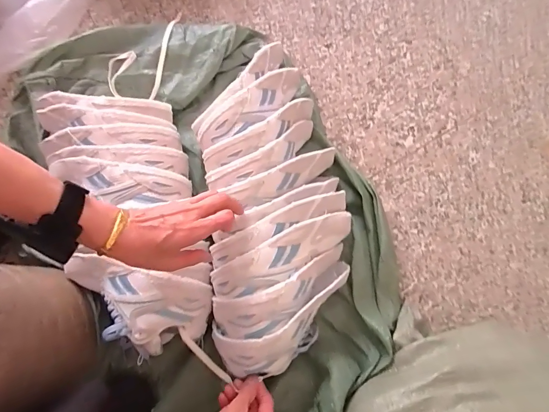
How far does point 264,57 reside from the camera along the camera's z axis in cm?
54.8

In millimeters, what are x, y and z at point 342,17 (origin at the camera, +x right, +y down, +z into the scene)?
(140, -388, 696)

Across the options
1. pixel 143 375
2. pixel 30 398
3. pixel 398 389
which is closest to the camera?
pixel 30 398

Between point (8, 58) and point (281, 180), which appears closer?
point (281, 180)

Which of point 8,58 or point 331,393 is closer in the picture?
point 331,393

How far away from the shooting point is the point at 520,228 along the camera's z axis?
598 mm

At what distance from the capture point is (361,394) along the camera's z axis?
0.463 metres

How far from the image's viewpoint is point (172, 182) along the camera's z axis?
1.628ft

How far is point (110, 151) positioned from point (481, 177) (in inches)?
24.93

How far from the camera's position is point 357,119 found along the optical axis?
647 mm

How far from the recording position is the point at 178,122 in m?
0.634

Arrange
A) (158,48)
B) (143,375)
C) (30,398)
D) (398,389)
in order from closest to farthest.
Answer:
(30,398)
(398,389)
(143,375)
(158,48)

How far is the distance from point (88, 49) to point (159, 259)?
1.585ft

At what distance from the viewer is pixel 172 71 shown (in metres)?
0.627

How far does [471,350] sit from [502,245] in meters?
0.232

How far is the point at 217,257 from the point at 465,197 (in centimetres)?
45.7

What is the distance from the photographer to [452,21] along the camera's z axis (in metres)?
0.699

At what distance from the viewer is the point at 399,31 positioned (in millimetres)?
688

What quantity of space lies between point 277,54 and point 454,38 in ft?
1.258

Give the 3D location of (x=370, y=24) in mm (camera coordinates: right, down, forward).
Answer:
(198, -373, 694)

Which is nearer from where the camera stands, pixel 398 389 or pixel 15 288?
pixel 15 288

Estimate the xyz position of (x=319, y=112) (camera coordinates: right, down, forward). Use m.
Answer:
(0.087, -0.181, 0.650)

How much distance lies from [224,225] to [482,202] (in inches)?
18.99
